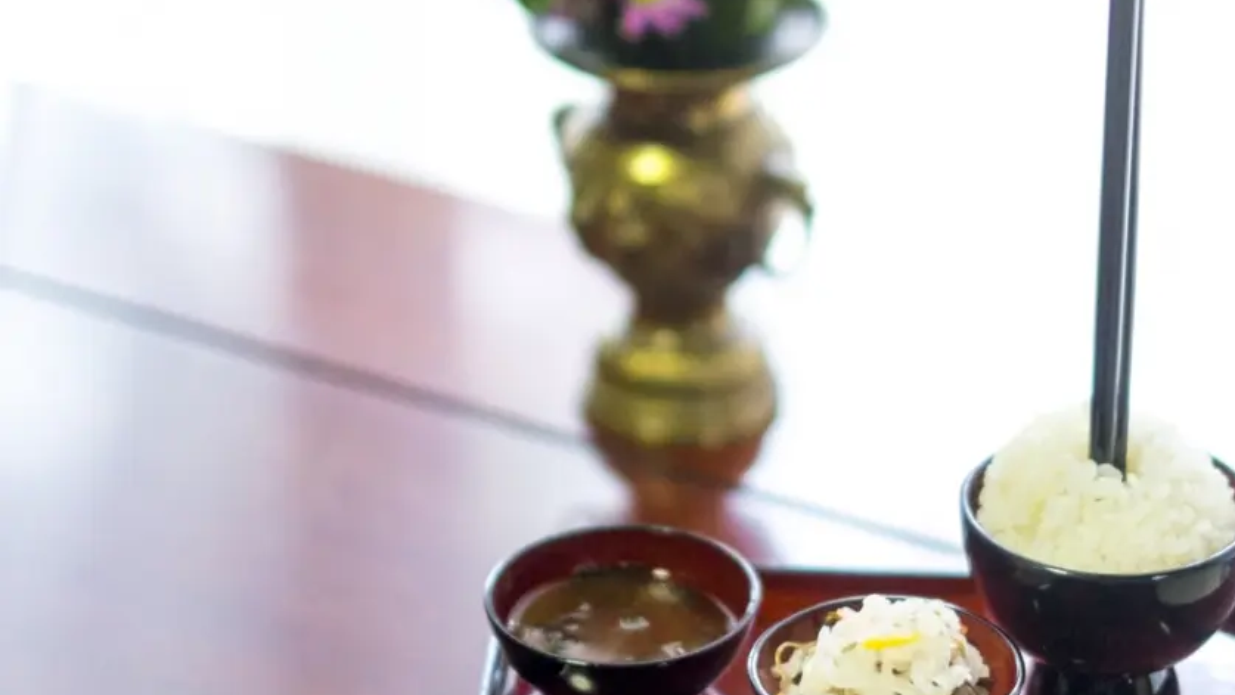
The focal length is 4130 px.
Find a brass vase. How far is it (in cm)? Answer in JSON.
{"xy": [680, 230], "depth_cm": 127.9}
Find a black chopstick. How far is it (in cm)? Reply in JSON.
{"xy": [1122, 127], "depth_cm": 101.3}
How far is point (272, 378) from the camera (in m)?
1.32
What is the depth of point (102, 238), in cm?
141.9
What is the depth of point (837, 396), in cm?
132.1
